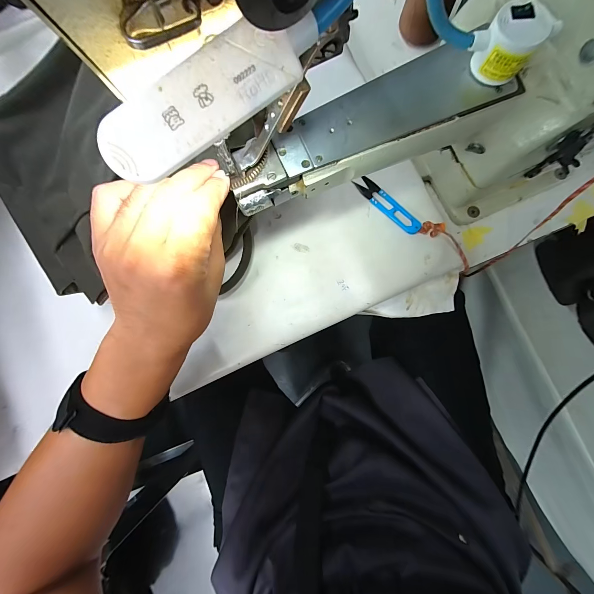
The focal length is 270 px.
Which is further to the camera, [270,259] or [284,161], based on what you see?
[270,259]

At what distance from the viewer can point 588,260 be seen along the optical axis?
16.42 inches

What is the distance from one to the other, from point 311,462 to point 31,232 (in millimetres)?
464

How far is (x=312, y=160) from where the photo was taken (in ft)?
0.685

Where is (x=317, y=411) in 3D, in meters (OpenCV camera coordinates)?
(0.036, 0.204, 0.480)

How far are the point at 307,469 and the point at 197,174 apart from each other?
1.340ft

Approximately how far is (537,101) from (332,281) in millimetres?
232

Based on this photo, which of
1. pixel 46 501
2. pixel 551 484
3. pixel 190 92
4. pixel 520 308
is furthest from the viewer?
pixel 551 484

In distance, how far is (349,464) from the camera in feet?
1.302

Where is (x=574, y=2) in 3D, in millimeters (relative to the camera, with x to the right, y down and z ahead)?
(187, -198, 182)

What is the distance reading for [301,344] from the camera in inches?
43.31

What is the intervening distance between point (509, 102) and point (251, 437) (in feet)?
1.622

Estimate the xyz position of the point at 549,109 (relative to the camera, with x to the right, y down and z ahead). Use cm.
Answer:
(19.8, -14.7, 21.2)

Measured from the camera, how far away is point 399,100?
210 mm

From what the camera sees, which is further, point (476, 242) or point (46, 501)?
point (476, 242)

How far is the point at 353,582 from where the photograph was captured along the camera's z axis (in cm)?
28.9

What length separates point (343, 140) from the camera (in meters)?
0.210

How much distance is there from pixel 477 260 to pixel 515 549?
0.366 meters

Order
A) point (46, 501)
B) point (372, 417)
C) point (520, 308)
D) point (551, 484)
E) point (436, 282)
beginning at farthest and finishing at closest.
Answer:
1. point (551, 484)
2. point (520, 308)
3. point (372, 417)
4. point (436, 282)
5. point (46, 501)

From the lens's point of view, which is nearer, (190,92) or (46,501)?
(190,92)

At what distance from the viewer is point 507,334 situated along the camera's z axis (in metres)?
0.570

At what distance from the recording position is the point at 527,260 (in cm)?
53.8

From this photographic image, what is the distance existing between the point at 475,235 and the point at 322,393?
34.8 centimetres
